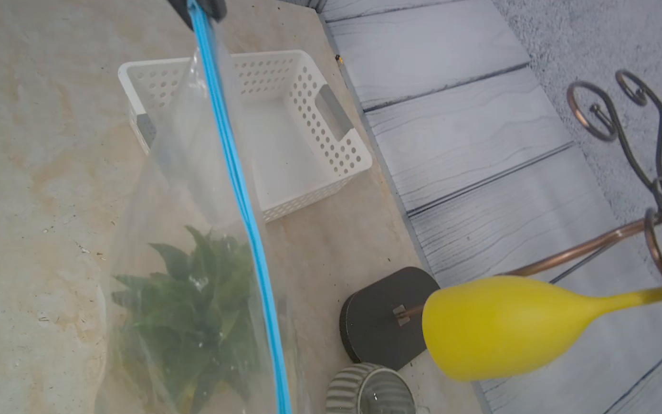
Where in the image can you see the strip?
[236, 173]

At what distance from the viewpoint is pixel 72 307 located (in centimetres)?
28.4

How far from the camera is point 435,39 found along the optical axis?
1.960 ft

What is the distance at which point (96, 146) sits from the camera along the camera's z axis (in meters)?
0.37

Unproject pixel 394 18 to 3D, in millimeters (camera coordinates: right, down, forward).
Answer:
(104, -303, 637)

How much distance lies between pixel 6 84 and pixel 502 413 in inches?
31.00

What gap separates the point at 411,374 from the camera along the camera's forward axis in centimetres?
45.8

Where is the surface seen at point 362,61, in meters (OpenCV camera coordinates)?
(0.053, -0.256, 0.678)

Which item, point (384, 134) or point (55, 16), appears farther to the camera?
point (384, 134)

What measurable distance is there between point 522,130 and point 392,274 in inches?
10.50

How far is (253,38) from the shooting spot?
1.951 feet

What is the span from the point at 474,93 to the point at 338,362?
0.43 metres

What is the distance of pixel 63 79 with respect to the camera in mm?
381

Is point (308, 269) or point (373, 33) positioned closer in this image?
point (308, 269)

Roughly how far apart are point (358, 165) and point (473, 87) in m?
0.22

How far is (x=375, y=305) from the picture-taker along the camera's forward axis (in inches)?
18.04

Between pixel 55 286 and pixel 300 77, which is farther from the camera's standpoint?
pixel 300 77

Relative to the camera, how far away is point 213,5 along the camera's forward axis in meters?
0.11
